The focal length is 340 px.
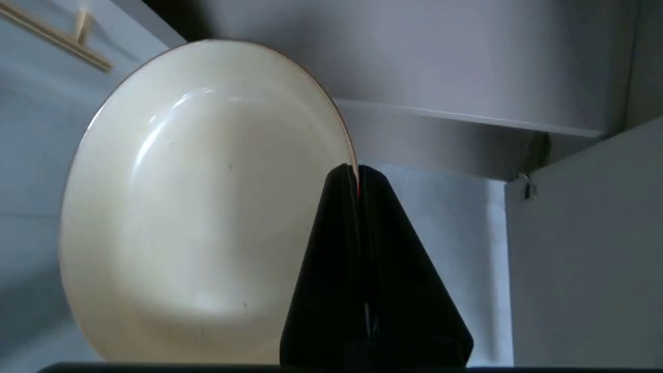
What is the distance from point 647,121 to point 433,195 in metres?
0.447

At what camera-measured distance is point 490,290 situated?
71.5 cm

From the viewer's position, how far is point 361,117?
66.2cm

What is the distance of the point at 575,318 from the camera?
1.259 ft

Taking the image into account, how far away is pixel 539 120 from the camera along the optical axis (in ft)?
1.151

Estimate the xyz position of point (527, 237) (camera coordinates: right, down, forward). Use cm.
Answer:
(31.2, 8.1, 53.1)

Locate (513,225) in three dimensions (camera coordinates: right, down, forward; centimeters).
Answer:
(32.4, 6.9, 59.5)

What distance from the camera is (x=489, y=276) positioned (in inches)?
28.13

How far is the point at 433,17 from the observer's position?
1.255 ft

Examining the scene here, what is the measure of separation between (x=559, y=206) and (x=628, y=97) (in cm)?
14.9

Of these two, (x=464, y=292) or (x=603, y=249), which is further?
(x=464, y=292)

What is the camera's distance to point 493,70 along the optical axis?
364 millimetres

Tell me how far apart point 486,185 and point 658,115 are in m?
0.429

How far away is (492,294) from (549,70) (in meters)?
0.516

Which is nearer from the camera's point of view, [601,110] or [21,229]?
[601,110]

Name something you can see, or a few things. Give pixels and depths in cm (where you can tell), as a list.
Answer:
- shallow cream ceramic bowl (208, 197)
- pale cabinet door (591, 259): 35.7 cm

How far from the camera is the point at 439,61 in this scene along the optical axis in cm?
37.6
